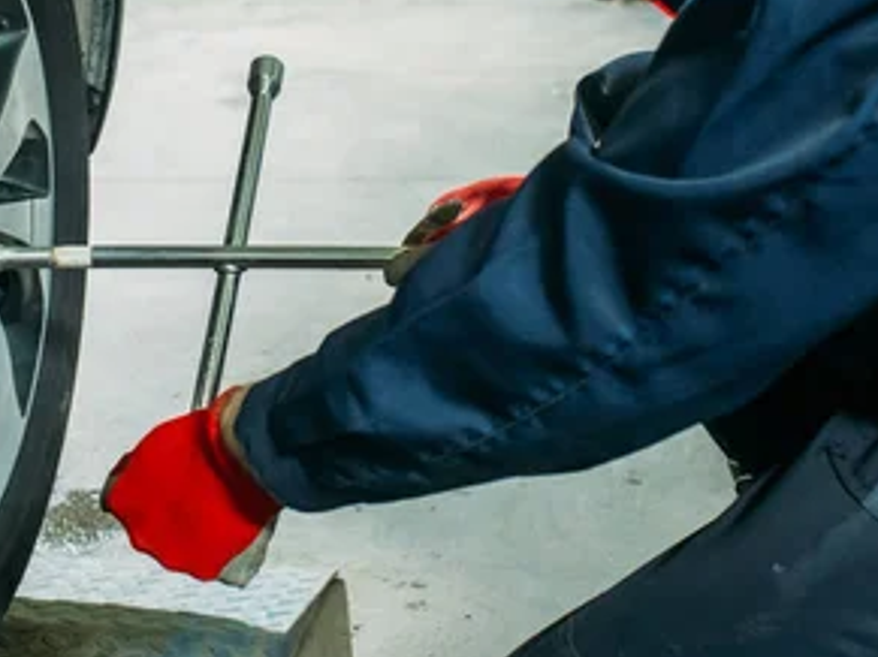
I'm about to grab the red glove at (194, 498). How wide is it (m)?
0.12 m.

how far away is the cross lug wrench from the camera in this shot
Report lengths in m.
2.12 m.

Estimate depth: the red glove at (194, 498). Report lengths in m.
1.91 m.

